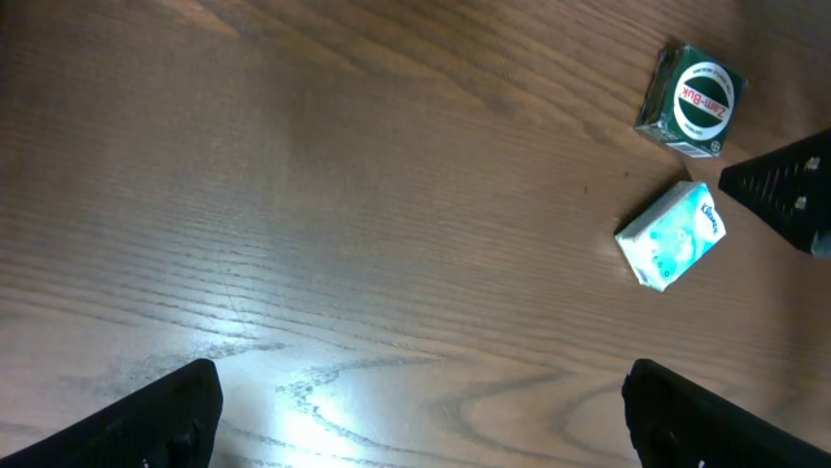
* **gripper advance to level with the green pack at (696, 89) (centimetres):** 25.2
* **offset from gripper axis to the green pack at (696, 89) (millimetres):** 204 to the right, 34 up
